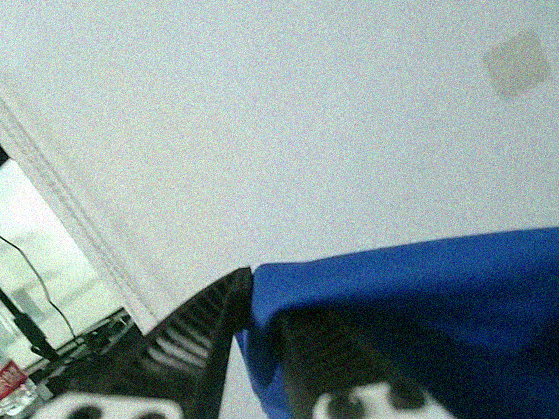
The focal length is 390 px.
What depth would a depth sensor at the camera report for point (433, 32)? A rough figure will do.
44 cm
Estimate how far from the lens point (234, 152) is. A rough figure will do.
50 cm
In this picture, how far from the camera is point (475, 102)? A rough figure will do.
46 cm
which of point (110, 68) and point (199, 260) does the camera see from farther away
point (199, 260)
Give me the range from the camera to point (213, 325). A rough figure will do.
10 cm
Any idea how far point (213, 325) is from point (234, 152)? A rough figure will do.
41 cm
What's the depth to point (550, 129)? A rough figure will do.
46 cm
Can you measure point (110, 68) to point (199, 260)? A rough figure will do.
27 cm
